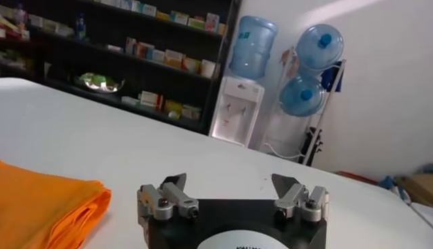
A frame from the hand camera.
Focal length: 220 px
Operator: Compute the depth of pixel (402, 39) in camera coordinates.
A: 4.0 metres
B: 2.5 metres
C: 1.0 metres
D: 1.6 metres
Robot: D
Operator: Which is nearer to us in this shot, the folded shirt @ (47, 206) or pixel (236, 119)?
A: pixel (236, 119)
B: the folded shirt @ (47, 206)
Robot: B
Operator: Camera-to-pixel (125, 80) range?
A: 4.1 metres
B: 8.1 metres
C: 2.0 metres
Robot: C
